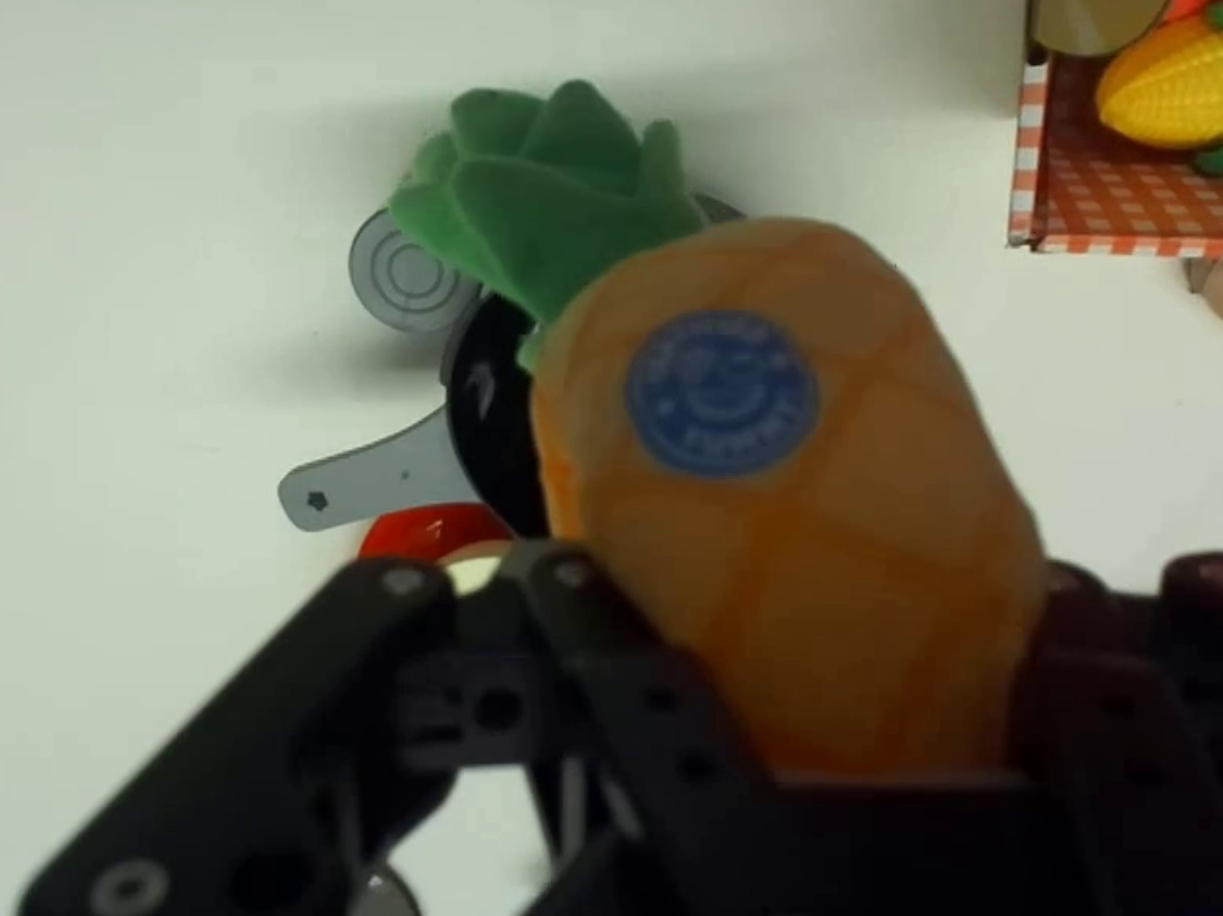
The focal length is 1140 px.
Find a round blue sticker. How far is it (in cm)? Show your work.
Pixel: (719, 374)
Opposite edges: (627, 409), (815, 378)
Size in the image = √((815 - 627)² + (409 - 378)²) = 191 px
Physical size ≈ 2.2 cm
Distance from the camera = focal length · physical size / size in the image = 1140 · 2.2 / 191 = 13.1 cm
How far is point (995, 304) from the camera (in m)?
0.406
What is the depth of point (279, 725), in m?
0.100
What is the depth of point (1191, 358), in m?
0.408
